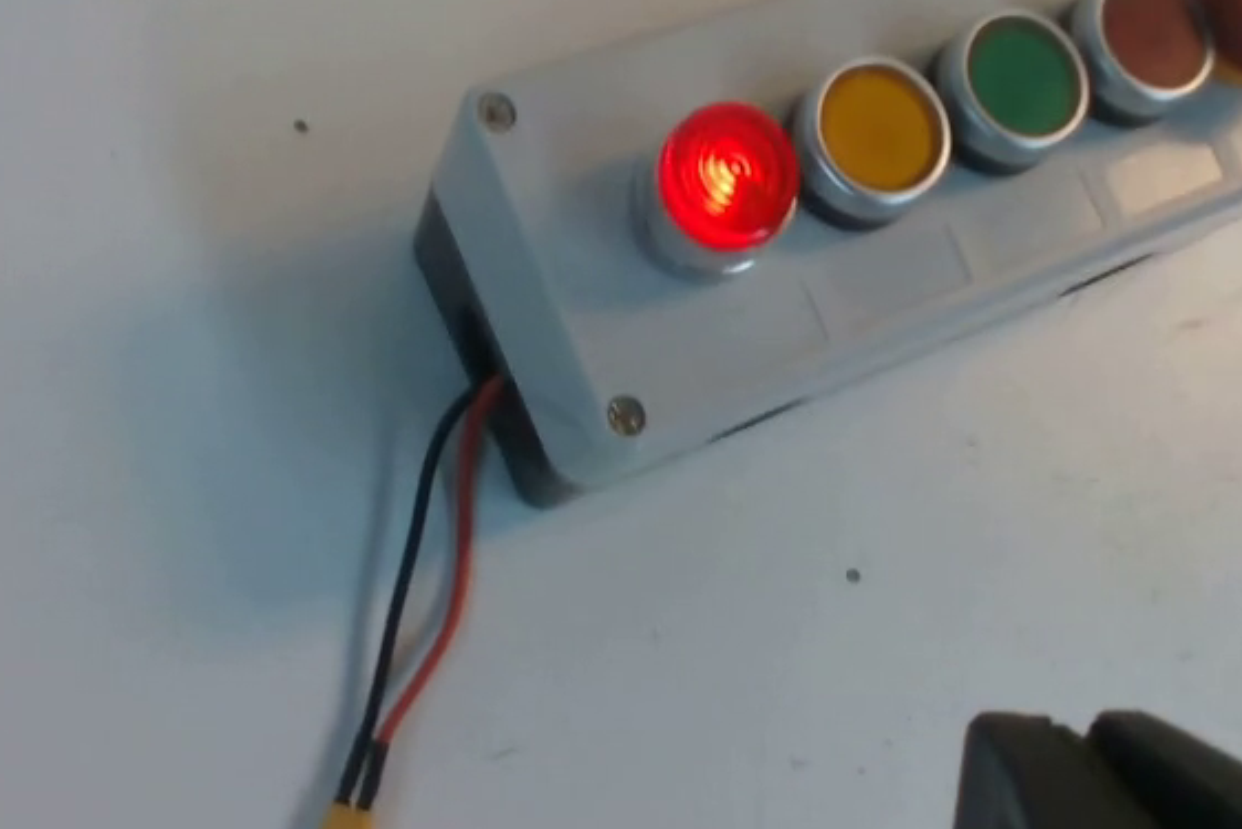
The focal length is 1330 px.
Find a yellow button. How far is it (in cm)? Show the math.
Location: (882, 129)
Endpoints: (882, 67), (882, 191)
Size in the image = 191 − 67 = 124 px
Real size ≈ 2.4 cm
Distance = focal length × real size ÷ size in the image = 1330 × 2.4 ÷ 124 = 25.7 cm
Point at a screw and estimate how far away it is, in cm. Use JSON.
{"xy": [626, 412], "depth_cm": 24.0}
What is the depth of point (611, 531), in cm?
30.6
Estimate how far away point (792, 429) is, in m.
0.321
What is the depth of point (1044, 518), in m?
0.332
